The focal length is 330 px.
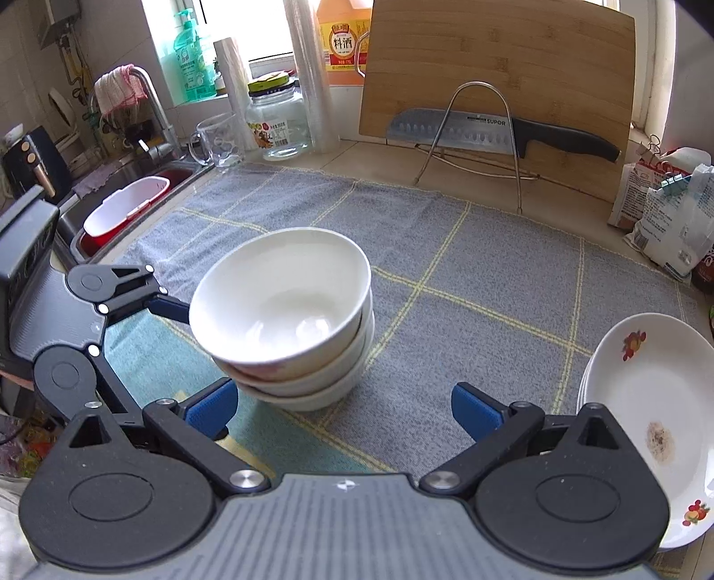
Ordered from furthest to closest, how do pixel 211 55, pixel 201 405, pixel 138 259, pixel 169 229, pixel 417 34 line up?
pixel 211 55
pixel 169 229
pixel 138 259
pixel 417 34
pixel 201 405

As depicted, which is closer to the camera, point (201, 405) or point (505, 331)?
point (201, 405)

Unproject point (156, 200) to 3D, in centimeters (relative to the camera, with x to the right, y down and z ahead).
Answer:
(-35.4, -19.8, 52.8)

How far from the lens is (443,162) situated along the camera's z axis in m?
0.44

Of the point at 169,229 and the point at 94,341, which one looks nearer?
the point at 94,341

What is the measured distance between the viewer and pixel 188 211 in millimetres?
455

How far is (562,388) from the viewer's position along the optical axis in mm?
204

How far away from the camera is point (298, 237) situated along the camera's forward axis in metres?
0.22

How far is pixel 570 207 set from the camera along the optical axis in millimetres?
342

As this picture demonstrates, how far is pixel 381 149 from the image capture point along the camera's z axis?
1.639 feet

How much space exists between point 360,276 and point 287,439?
122 mm

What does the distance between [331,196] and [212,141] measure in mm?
276

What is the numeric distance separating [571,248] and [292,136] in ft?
1.49

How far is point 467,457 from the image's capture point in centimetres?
6.0

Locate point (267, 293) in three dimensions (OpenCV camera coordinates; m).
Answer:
(-0.057, -0.009, 0.239)

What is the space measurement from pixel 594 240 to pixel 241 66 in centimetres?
62.2

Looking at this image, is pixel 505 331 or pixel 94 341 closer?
pixel 94 341

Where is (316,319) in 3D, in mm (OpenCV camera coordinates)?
(-21, 10, 239)

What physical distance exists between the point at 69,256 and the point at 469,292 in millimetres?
702

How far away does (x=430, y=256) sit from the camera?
0.32 m

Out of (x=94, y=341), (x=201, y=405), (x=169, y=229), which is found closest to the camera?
(x=201, y=405)

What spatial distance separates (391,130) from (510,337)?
0.30 metres

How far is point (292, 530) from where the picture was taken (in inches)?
1.54
